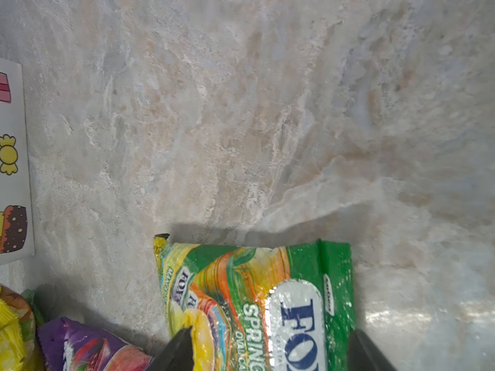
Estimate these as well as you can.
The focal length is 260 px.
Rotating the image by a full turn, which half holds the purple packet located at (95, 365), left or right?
left
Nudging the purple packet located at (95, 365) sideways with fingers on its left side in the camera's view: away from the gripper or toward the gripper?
toward the gripper
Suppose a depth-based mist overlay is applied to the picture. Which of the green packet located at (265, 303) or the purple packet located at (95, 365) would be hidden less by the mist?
the green packet
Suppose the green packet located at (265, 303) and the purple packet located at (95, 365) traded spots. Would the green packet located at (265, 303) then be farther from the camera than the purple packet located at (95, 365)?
yes
